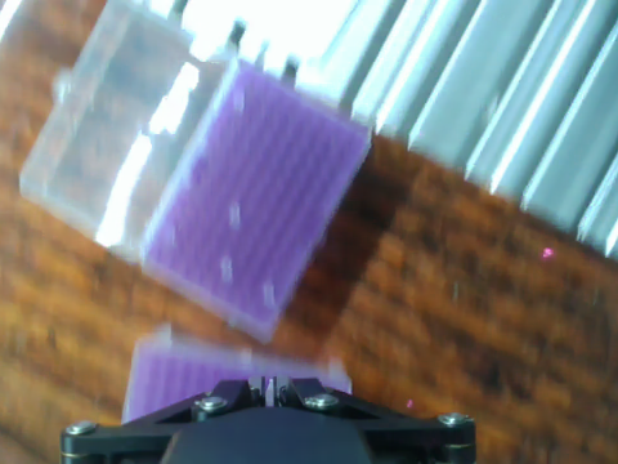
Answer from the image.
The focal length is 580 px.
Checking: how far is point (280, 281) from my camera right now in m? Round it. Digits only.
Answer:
0.32
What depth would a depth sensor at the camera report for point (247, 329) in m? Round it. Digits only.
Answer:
0.37
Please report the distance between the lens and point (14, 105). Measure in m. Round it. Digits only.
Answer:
0.36
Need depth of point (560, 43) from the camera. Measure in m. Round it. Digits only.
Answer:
0.37
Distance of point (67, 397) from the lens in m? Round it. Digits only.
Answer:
0.37
